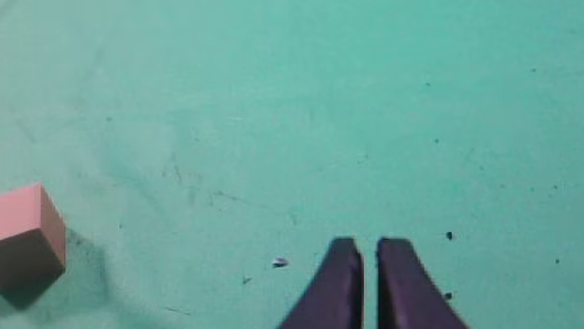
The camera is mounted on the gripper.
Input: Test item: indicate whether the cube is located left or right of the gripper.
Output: left
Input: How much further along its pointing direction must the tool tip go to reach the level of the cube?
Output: approximately 0.137 m
